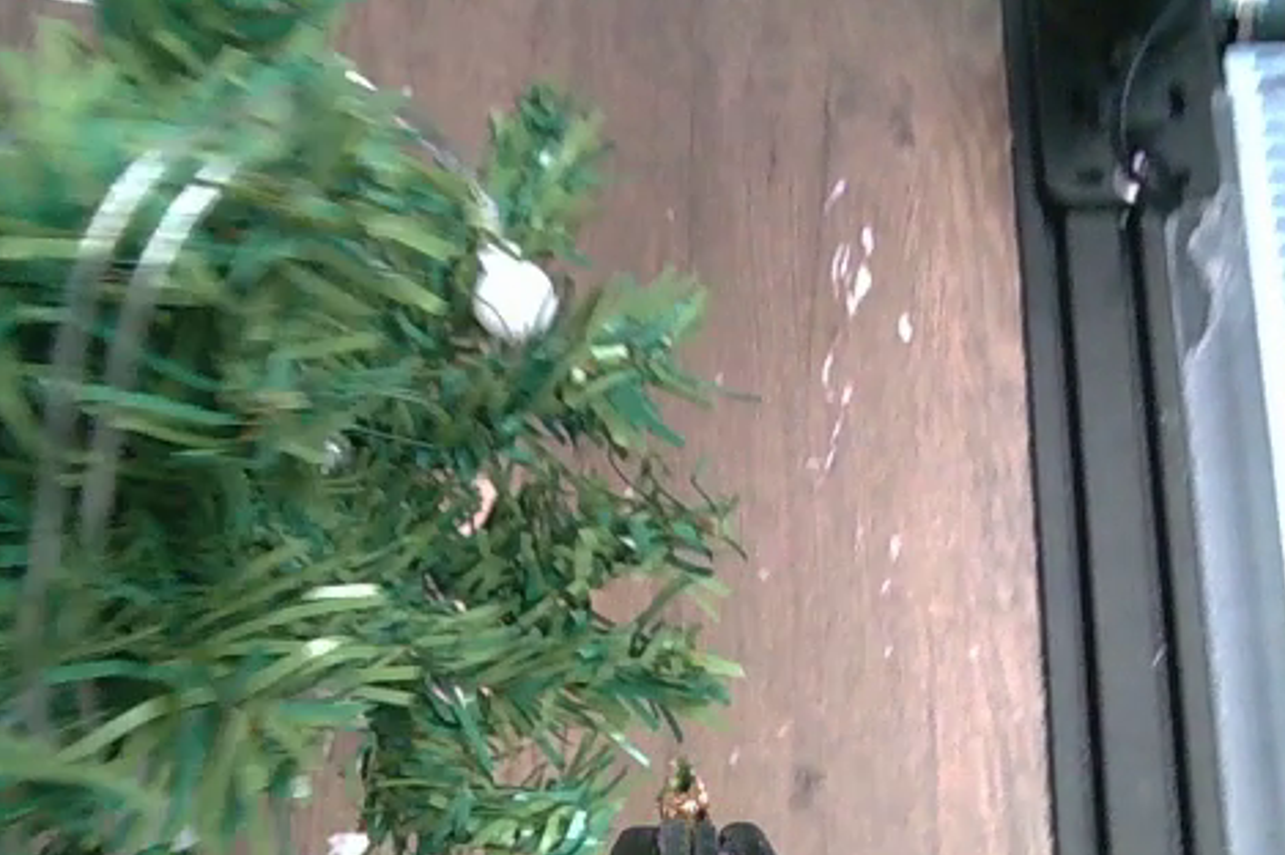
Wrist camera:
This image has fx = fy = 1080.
[request] Can I get the width of the white bulb at (513, 297)?
[reply] 15 millimeters.
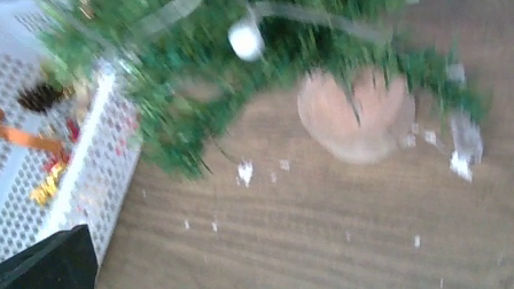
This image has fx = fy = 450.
[request] Can I get the width of the pine cone?
[reply] 35 millimeters.
